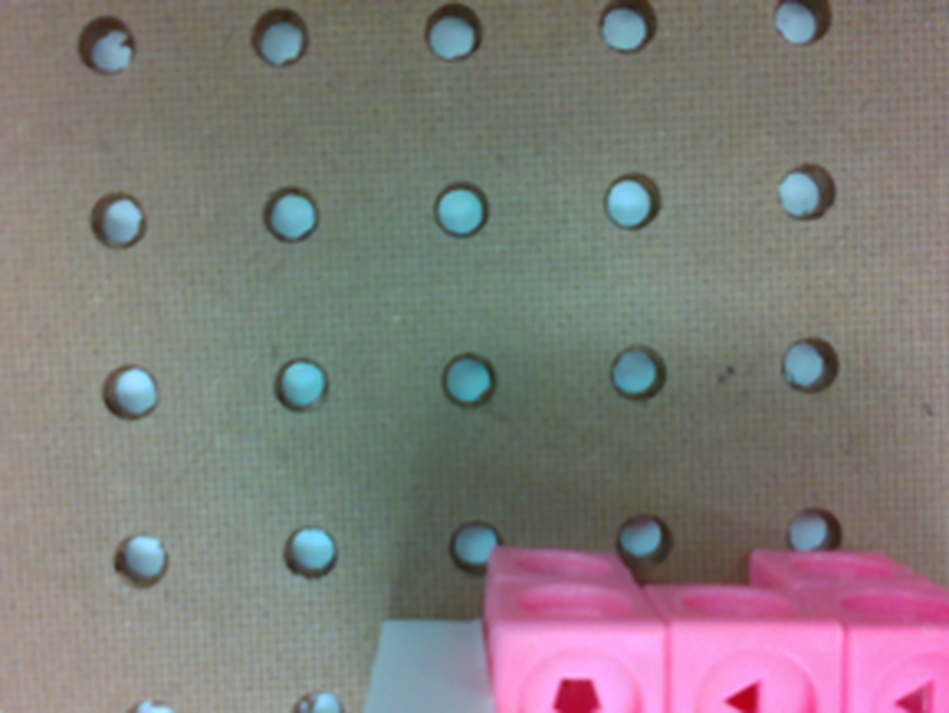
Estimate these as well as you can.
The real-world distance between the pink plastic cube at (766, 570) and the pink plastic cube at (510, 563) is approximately 36 millimetres.
